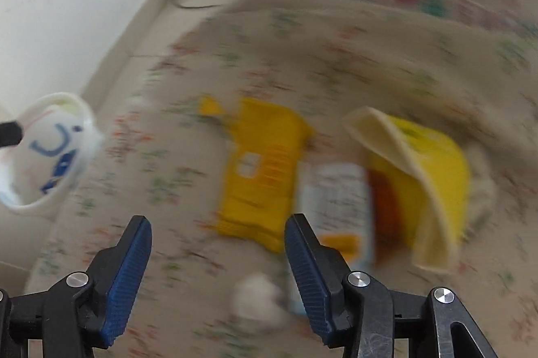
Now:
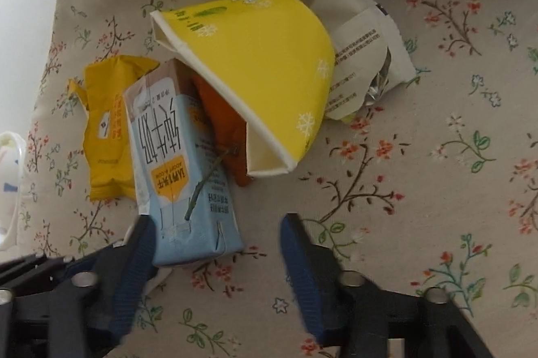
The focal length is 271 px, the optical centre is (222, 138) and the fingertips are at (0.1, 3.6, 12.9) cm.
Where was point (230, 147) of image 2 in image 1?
[385, 237]
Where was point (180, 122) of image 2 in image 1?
[365, 208]
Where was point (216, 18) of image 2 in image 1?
[426, 147]
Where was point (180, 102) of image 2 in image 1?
[369, 193]
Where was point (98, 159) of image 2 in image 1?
[233, 195]
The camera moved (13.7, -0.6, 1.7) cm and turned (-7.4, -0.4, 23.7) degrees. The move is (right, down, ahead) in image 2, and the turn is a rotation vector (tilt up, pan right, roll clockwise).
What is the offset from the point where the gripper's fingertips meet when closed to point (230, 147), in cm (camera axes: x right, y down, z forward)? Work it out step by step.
Same point in image 1: (385, 237)
Lens distortion: too large to triangulate
Estimated depth ≈ 16.0 cm
Right of the camera = (x − centre x) × depth ÷ focal length = (230 − 222) × 16.0 ÷ 271 = 0.5 cm
Down from the camera = (y − centre y) × depth ÷ focal length = (147 − 138) × 16.0 ÷ 271 = 0.5 cm
From the fingertips = (right, down, depth) − fingertips = (0.5, 0.5, 16.0) − (0.1, 3.6, 12.9) = (0.4, -3.1, 3.1) cm
Between the fingers? no
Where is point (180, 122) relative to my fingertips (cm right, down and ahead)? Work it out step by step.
Same point in image 1: (365, 208)
Lens distortion: too large to triangulate
Estimated depth ≈ 15.8 cm
Right of the camera = (x − centre x) × depth ÷ focal length = (180 − 222) × 15.8 ÷ 271 = -2.4 cm
Down from the camera = (y − centre y) × depth ÷ focal length = (122 − 138) × 15.8 ÷ 271 = -0.9 cm
From the fingertips = (right, down, depth) − fingertips = (-2.4, -0.9, 15.8) − (0.1, 3.6, 12.9) = (-2.5, -4.5, 2.9) cm
Between the fingers? no
